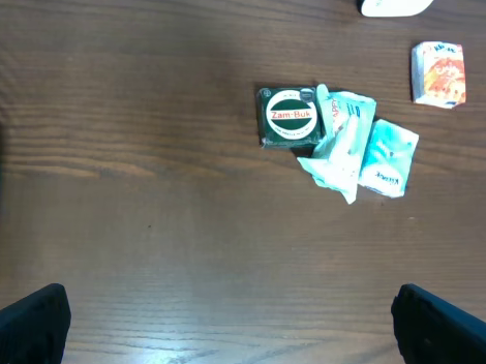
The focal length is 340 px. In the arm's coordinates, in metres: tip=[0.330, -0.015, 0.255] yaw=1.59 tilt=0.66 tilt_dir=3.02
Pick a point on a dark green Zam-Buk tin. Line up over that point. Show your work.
Dark green Zam-Buk tin: pixel (291, 127)
Spot straight below the gripper: (198, 266)
Offset right in the image ≈ 0.094 m
Offset up in the image ≈ 0.146 m
Image right, in the arm's axes = (cos(yaw), sin(yaw)) = (cos(1.59), sin(1.59)) = (-0.019, 1.000)
Image up, in the arm's axes = (-sin(yaw), cos(yaw)) = (-1.000, -0.019)
Move = offset right * image right + offset up * image up = 0.094 * (-0.019, 1.000) + 0.146 * (-1.000, -0.019) = (-0.148, 0.091) m
New position = tip + move = (0.330, -0.015) + (-0.148, 0.091) = (0.182, 0.076) m
Distance to move = sqrt((-0.148)^2 + 0.091^2) = 0.174 m
Lined up before the move (within 0.02 m)? 0.174 >= 0.02, so no
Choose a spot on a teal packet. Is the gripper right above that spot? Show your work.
Teal packet: pixel (394, 140)
Spot straight below the gripper: (198, 266)
Offset right in the image ≈ 0.208 m
Offset up in the image ≈ 0.136 m
Image right, in the arm's axes = (cos(yaw), sin(yaw)) = (cos(1.59), sin(1.59)) = (-0.019, 1.000)
Image up, in the arm's axes = (-sin(yaw), cos(yaw)) = (-1.000, -0.019)
Move = offset right * image right + offset up * image up = 0.208 * (-0.019, 1.000) + 0.136 * (-1.000, -0.019) = (-0.140, 0.205) m
New position = tip + move = (0.330, -0.015) + (-0.140, 0.205) = (0.190, 0.190) m
Distance to move = sqrt((-0.140)^2 + 0.205^2) = 0.248 m
Lined up (within 0.02 m)? 0.248 >= 0.02, so no
